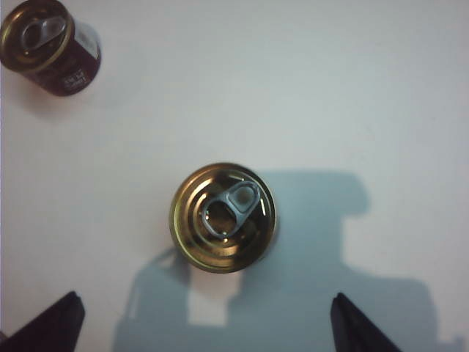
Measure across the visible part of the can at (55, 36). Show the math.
Actual size ≈ 5.0 cm
Endpoints: (31, 80), (69, 13)
Size in pixels = sqrt((69 - 31)^2 + (80 - 13)^2) = 77 px
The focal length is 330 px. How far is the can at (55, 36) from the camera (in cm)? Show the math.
Depth = focal length * actual size / size in pixels = 330 * 5.0 / 77 = 21.4 cm
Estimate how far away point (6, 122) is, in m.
0.255
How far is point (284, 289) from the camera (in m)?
0.187
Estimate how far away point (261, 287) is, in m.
0.190
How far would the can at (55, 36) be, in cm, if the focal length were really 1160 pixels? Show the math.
Depth = focal length * actual size / size in pixels = 1160 * 5.0 / 77 = 75.3 cm
